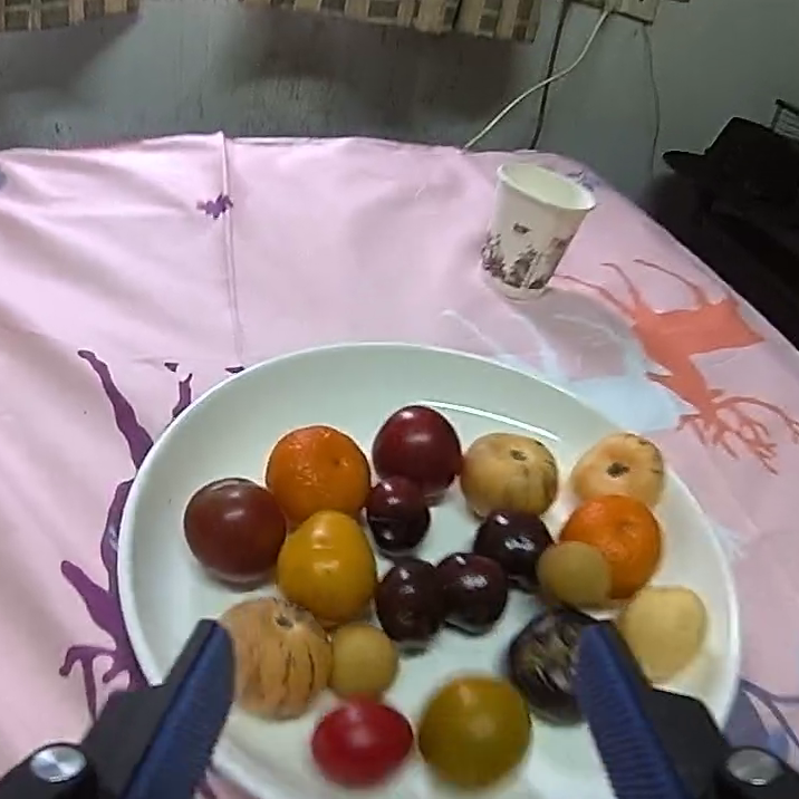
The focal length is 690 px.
Q1. If the paper cup @ (542,207) shifted slightly right in the frame, would the horizontal distance between the paper cup @ (542,207) and the dark brown fruit @ (393,508) shrink?
A1. No

Q2. Seen from the camera, is the motion left or right when the hand shifts sideways from where the dark brown fruit @ (393,508) is to where the paper cup @ (542,207) is?
A2. Right

Q3. If the camera focused exactly on the dark brown fruit @ (393,508), would the paper cup @ (542,207) be blurred because it lies in front of the focus or behind the focus?
A3. Behind the focus

Q4. To describe the red tomato @ (362,740) compared to the paper cup @ (542,207) in real life, which word is inaccurate, bigger or smaller?
A4. Bigger

Q5. Is it correct to say that the paper cup @ (542,207) sits farther from the camera than the dark brown fruit @ (393,508)?
A5. Yes

